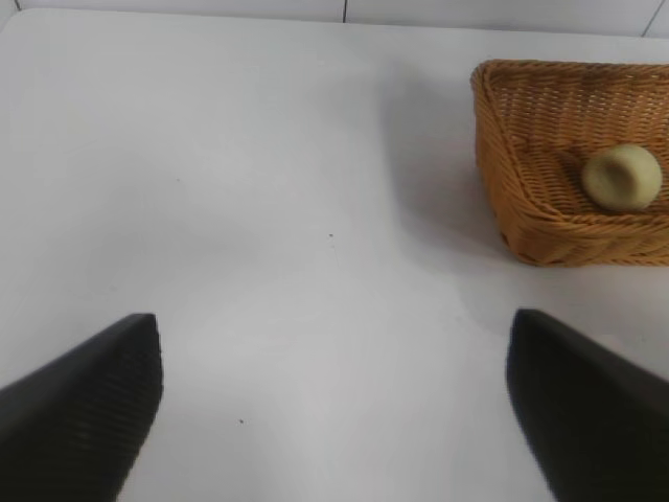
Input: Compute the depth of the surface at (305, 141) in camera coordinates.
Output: ~52.8 cm.
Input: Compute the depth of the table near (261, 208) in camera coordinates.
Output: ~46.7 cm.
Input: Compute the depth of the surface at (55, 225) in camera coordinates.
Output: ~43.8 cm.
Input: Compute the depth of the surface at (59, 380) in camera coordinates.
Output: ~8.8 cm.
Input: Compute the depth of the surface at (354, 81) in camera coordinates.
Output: ~59.6 cm.
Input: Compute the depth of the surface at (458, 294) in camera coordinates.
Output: ~42.6 cm.
